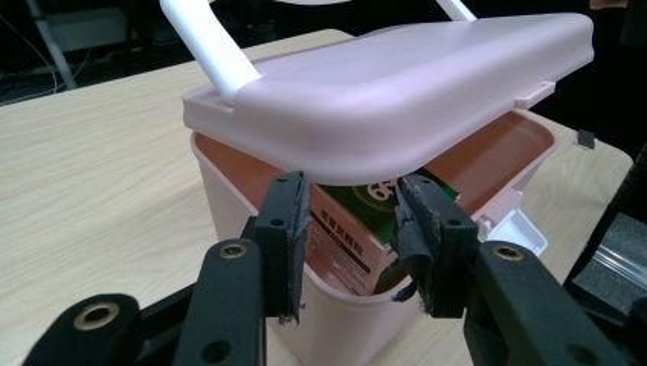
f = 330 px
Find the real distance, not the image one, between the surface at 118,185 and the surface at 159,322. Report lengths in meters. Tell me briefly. distance from the surface at 118,185 to the surface at 159,322 is roughly 0.332 m
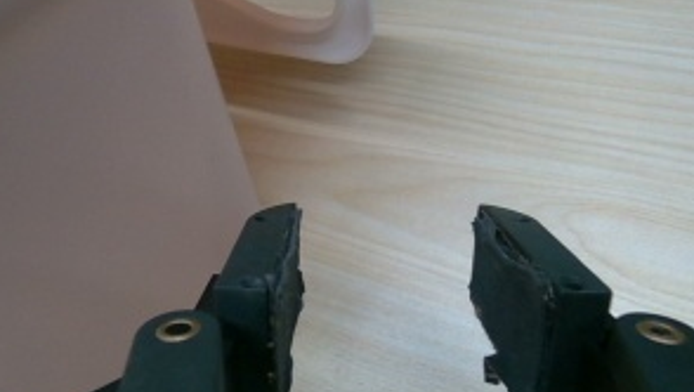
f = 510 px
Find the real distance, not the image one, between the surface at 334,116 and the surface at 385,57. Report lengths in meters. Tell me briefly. distance from the surface at 334,116 to the surface at 385,57 is roughly 0.050 m
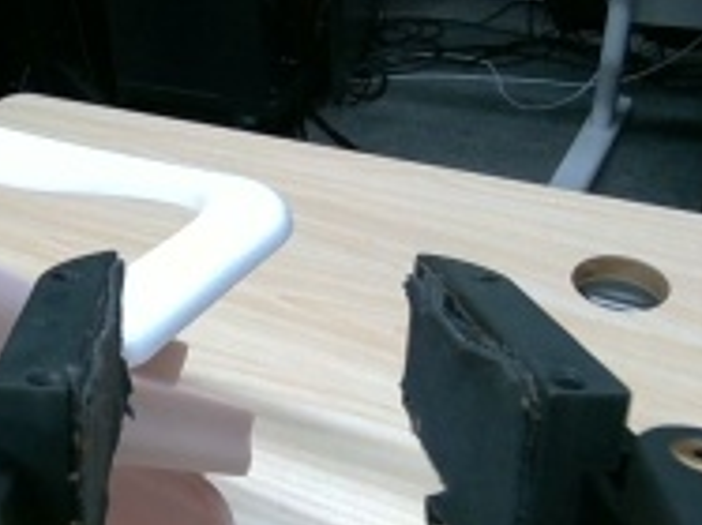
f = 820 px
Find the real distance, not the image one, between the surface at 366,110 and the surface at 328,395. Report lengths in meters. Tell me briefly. distance from the surface at 366,110 to the surface at 328,395 is roughly 1.634 m
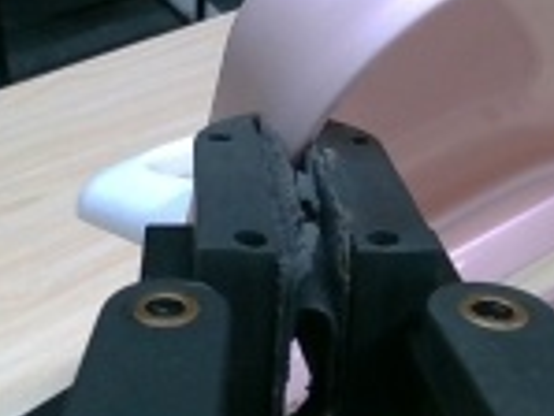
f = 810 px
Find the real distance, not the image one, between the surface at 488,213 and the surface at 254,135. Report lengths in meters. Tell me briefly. distance from the surface at 488,213 to the surface at 254,135 is roughly 0.168 m
